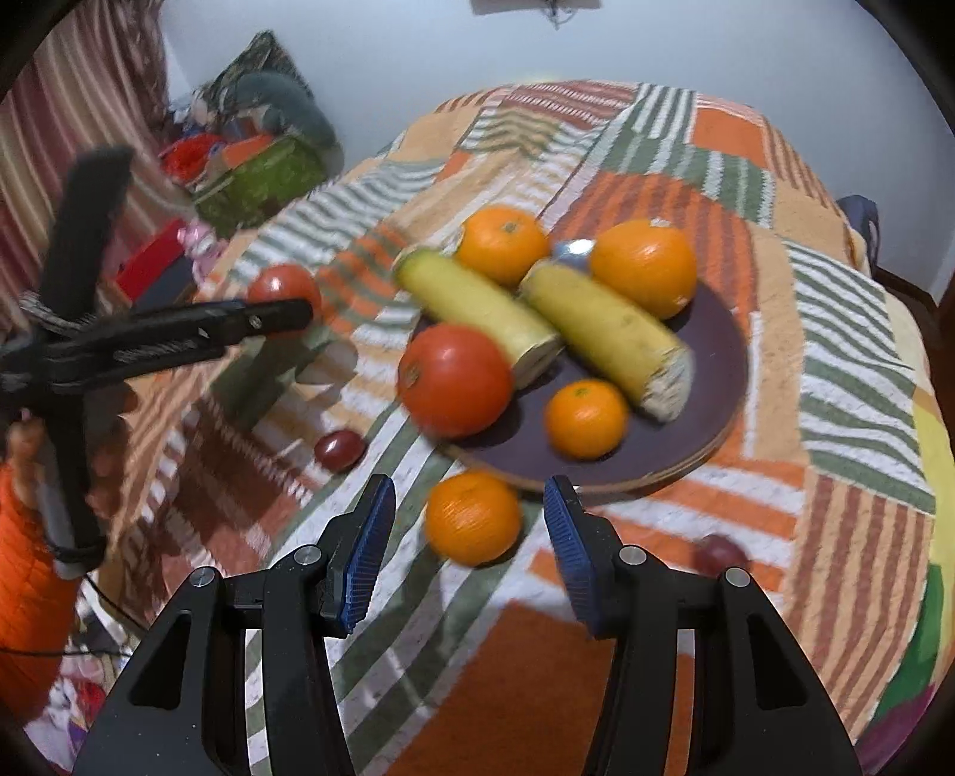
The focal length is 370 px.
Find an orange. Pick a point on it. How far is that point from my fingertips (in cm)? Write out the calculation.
Where the fingertips would meet: at (469, 497), depth ≈ 12.9 cm
Orange: at (473, 517), depth ≈ 12.5 cm
Forward = object depth - fingertip depth = 12.5 - 12.9 = -0.4 cm
Right of the fingertips ≈ 0.1 cm
Down from the fingertips ≈ 0.6 cm
Straight-line distance = √(forward² + right² + down²) = √((-0.4)² + 0.1² + 0.6²) = 0.7 cm
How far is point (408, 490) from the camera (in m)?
0.165
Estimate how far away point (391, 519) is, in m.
0.105
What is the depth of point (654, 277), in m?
0.166
